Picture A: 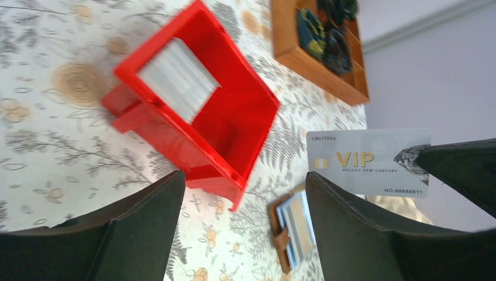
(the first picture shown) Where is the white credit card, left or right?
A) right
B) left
A) right
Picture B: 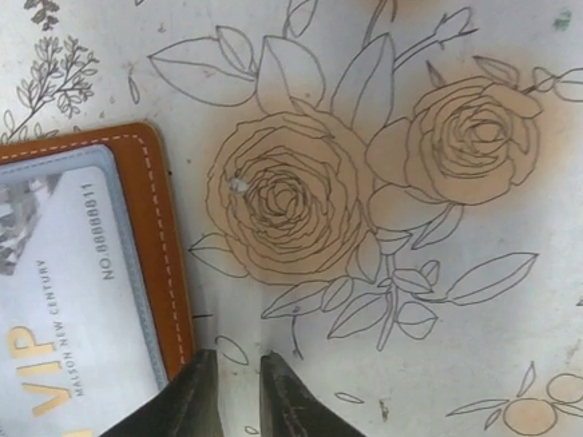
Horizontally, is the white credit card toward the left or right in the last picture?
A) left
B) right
A) left
